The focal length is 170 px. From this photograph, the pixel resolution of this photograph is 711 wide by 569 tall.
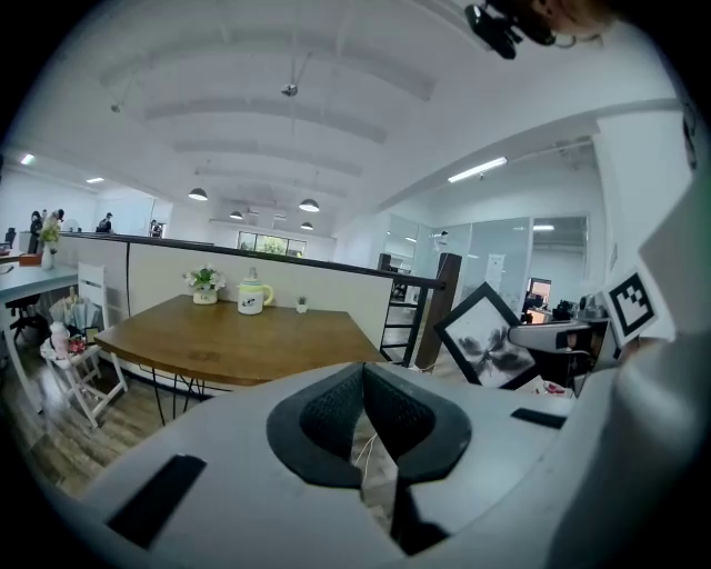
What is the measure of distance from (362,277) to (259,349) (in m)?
0.714

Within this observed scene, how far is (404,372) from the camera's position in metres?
0.090

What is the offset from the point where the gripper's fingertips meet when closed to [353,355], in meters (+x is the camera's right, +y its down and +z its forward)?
(-0.026, 0.199, 0.440)

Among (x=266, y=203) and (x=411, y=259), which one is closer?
(x=411, y=259)

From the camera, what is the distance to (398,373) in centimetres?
8.9

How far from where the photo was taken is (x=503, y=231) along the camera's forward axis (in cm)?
240.4

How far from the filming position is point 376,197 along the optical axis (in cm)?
306.7

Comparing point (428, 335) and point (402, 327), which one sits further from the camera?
point (428, 335)

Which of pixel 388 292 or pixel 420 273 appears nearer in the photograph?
pixel 388 292

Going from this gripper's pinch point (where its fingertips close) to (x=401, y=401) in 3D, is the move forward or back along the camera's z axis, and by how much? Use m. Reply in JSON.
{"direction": "back", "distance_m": 0.040}

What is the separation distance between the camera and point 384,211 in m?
3.688

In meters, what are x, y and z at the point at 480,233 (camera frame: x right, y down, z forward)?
(2.458, -0.979, 2.887)

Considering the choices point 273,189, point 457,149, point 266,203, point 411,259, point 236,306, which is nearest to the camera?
point 236,306

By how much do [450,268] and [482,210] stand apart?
2.552m

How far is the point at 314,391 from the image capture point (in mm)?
70

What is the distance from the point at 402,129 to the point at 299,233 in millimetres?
4464

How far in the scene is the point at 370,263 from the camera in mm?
3708

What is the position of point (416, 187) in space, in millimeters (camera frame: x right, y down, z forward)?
(777, -1296, 2038)

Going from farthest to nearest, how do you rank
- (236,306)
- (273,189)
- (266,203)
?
1. (266,203)
2. (273,189)
3. (236,306)

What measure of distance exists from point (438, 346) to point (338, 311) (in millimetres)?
1085

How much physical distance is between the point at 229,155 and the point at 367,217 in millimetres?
3958

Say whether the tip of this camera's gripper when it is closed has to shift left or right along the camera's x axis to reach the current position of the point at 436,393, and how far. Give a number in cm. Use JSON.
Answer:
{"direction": "right", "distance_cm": 2.8}

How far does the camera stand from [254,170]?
378.0cm

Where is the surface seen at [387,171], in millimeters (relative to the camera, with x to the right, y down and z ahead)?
(509, -2003, 2686)

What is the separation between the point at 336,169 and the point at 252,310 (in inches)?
172.46

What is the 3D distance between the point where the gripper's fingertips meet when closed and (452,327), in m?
0.182

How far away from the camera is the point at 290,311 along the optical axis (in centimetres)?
84.9
